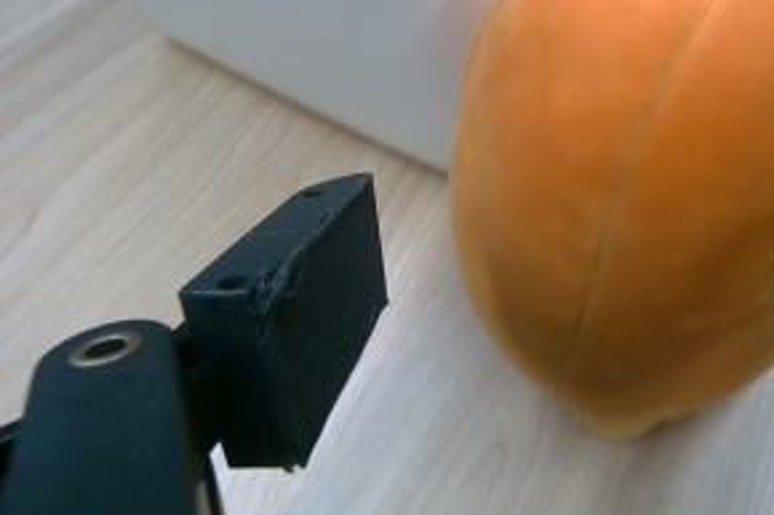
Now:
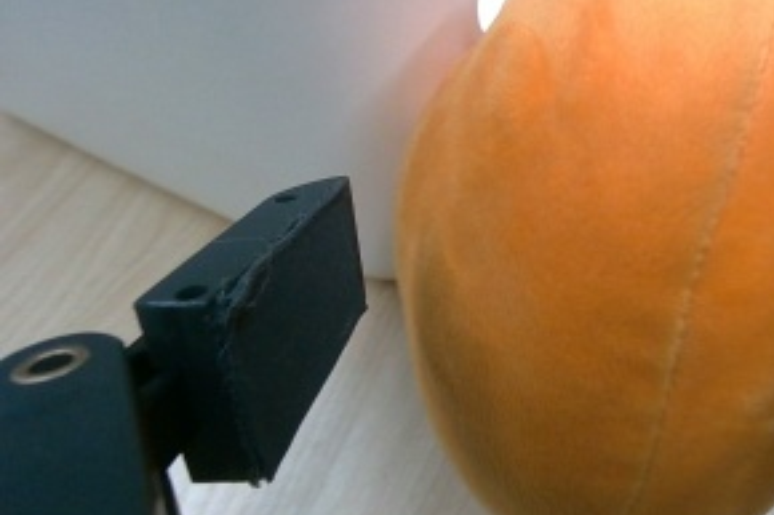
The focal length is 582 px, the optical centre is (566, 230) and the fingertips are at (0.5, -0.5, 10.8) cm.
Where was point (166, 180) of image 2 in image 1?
[291, 90]
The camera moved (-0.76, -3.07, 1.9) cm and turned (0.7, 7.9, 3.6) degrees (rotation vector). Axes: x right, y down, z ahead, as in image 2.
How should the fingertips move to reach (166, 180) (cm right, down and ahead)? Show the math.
Same point in image 1: (291, 90)
Lens distortion: small
Without the rotation = (291, 90) rotated by (-0.7, -7.9, -3.6) degrees = (177, 108)
Shift in y = 108 - 180 = -72 px
Pixels from centre = 108 - 230 = -122 px
Depth = (focal length * move down - pixels from centre * move ahead) / shift = (582 * (-3.07) - (-122) * 1.9) / (-72) = (-1786.74 - (-231.8)) / (-72) = -1554.94 / (-72) = 21.6 cm
Right of the camera: about -15.0 cm
Down from the camera: about -1.9 cm
Offset = (right, down, depth) - fingertips = (-15.0, -1.9, 21.6) - (0.5, -0.5, 10.8) = (-15.5, -1.4, 10.8) cm
Between the fingers? no
